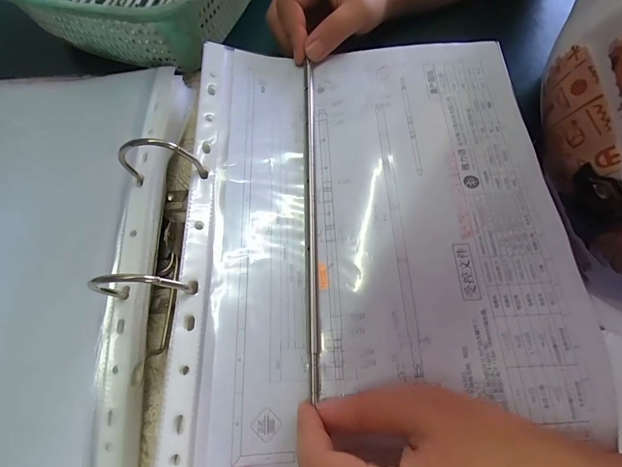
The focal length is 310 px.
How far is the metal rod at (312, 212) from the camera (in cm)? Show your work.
Edge pixels: (309, 61), (314, 405)
Actual size ≈ 22.8 cm
Size in pixels = sqrt((314 - 309)^2 + (405 - 61)^2) = 344 px
Distance = focal length * actual size / size in pixels = 310 * 22.8 / 344 = 20.5 cm
